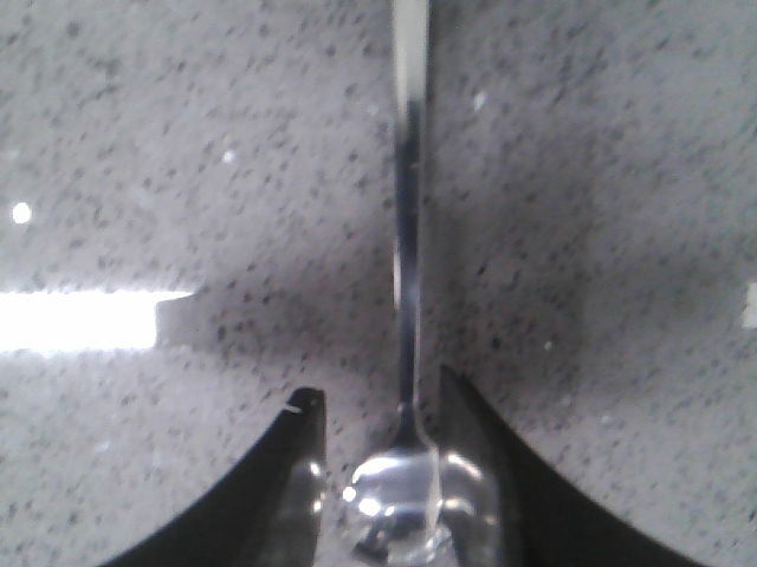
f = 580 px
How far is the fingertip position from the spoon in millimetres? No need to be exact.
54
